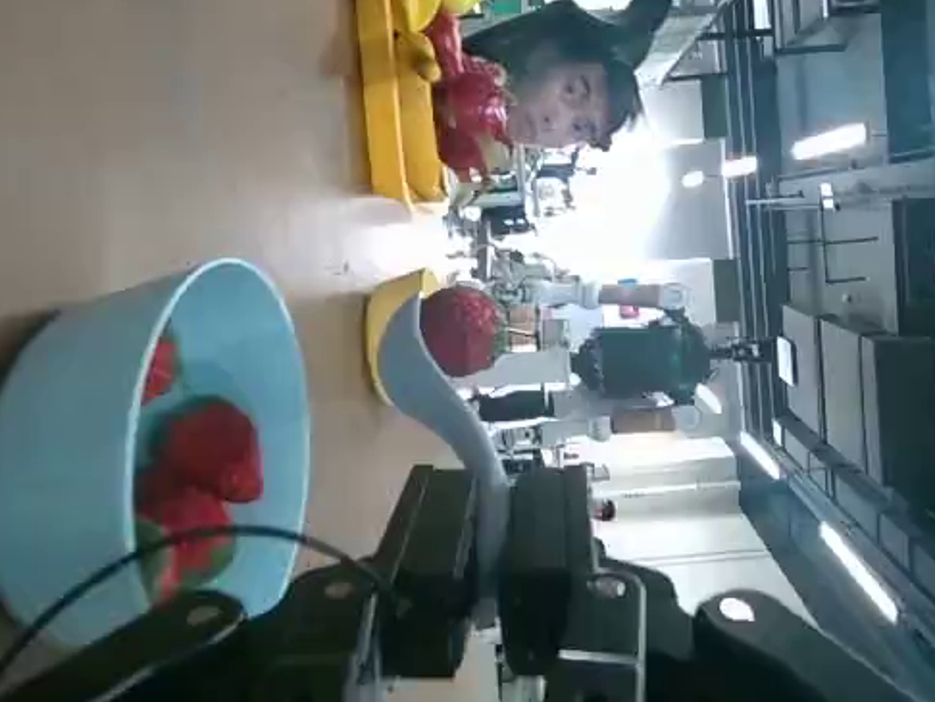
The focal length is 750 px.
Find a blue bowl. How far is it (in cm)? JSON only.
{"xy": [68, 437], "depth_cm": 17.1}
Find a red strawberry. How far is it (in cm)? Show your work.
Position in the image: (208, 447)
Opposite edges: (170, 422), (262, 471)
Span in the image = sqrt((262 - 170)**2 + (471 - 422)**2) = 104 px
Real span ~ 3.4 cm
Depth = focal length * real span / span in the image = 750 * 3.4 / 104 = 24.5 cm
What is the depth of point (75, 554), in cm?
16.8
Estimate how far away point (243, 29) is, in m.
0.38
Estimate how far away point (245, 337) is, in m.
0.27
